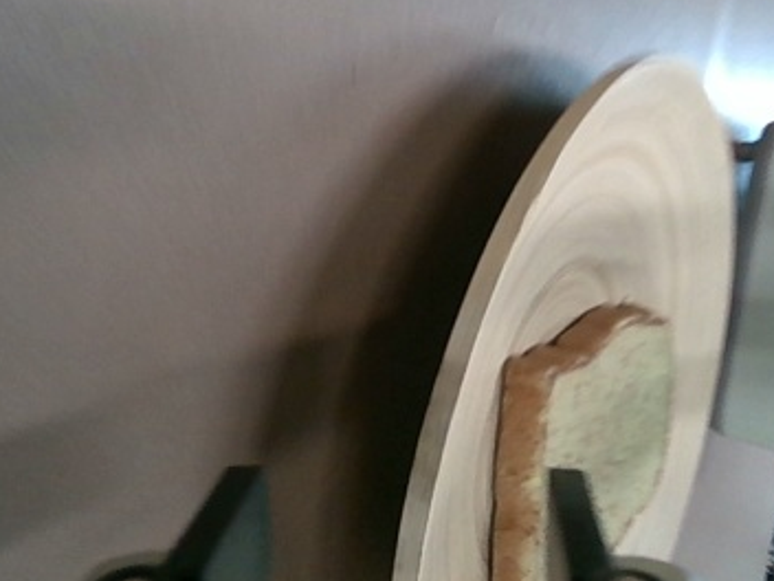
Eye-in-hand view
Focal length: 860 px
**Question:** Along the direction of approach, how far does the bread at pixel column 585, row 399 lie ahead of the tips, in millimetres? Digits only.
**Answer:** 140

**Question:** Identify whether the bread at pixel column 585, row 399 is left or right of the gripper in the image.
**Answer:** right

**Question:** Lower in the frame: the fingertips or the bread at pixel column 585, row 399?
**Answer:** the fingertips

